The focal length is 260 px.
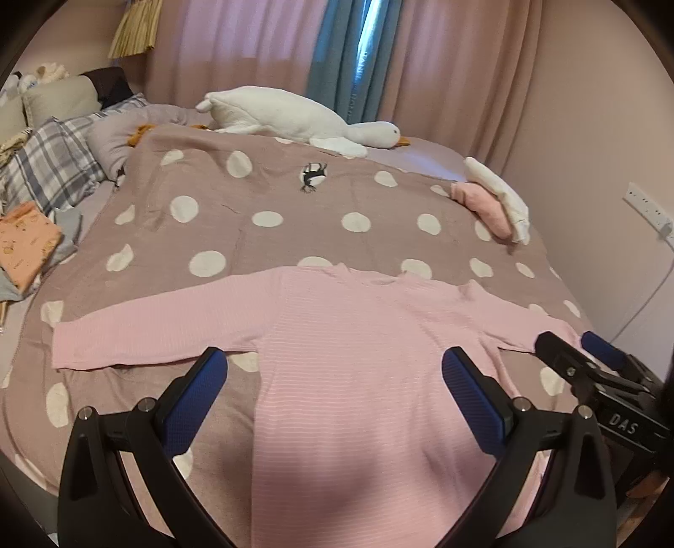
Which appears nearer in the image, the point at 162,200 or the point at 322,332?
the point at 322,332

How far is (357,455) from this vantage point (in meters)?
0.23

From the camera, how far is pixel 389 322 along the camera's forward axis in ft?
1.25

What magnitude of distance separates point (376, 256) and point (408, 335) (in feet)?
0.64

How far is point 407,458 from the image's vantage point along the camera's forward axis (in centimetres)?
22.7

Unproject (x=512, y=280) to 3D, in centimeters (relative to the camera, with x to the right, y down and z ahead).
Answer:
(44.0, 1.2, 54.5)

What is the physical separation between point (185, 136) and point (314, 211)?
1.312ft

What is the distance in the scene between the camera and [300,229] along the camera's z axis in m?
0.54

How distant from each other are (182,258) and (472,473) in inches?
21.83

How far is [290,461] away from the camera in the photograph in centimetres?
20.9

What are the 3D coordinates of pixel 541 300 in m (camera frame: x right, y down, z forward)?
(0.520, 0.062, 0.509)

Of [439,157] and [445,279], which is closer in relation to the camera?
[445,279]

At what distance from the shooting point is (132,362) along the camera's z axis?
0.24 m

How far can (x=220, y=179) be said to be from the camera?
1.791ft

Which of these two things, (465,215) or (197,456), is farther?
(465,215)

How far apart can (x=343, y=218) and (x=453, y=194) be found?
0.35m

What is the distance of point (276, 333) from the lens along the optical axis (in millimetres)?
330

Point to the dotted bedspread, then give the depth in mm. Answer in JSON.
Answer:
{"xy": [295, 202], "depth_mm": 590}
